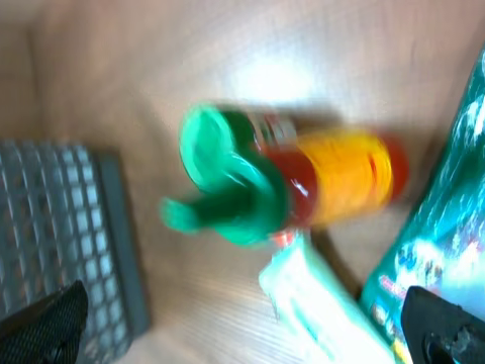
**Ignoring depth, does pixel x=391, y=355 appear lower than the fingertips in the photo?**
Yes.

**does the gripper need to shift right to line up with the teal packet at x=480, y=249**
Yes.

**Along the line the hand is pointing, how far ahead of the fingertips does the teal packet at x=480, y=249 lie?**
9.1 centimeters.

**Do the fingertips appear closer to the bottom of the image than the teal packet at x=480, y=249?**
Yes.

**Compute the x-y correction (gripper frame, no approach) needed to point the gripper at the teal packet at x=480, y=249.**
14.2 centimeters right / 4.8 centimeters down.

